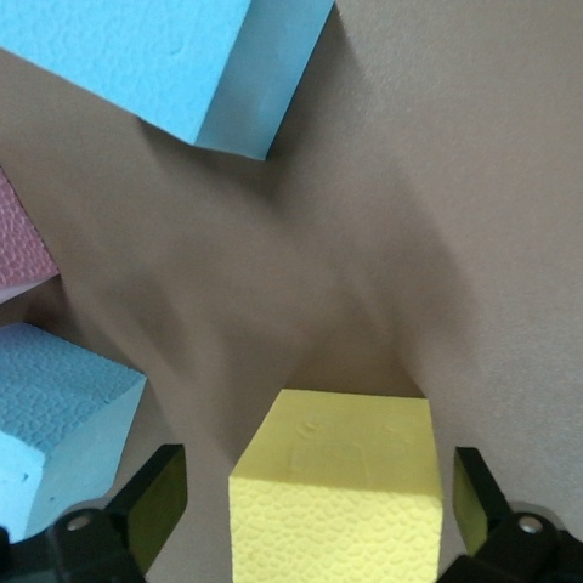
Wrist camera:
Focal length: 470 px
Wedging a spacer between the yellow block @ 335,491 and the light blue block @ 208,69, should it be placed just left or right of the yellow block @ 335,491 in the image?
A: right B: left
B
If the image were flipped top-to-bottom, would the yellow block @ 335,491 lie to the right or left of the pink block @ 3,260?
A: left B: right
B
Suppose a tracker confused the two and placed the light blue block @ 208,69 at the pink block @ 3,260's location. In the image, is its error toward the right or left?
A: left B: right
A
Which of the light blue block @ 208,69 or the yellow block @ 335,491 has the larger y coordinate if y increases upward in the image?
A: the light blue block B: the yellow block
A
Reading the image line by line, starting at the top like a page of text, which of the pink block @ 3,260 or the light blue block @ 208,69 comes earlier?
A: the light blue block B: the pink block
A
